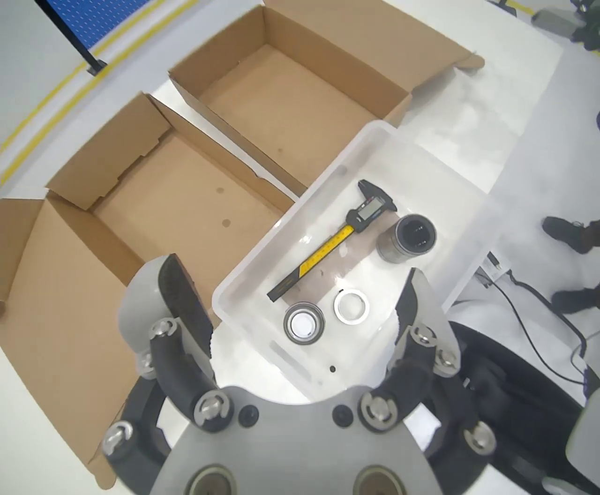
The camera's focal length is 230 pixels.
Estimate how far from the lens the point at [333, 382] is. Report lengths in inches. about 11.8 in
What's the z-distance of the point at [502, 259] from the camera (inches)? about 36.6 in
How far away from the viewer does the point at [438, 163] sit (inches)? about 9.8 in
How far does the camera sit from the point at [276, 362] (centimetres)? about 22.5 cm
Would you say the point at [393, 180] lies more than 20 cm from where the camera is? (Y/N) Y
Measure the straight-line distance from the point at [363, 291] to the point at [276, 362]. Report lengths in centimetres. about 16.3 cm
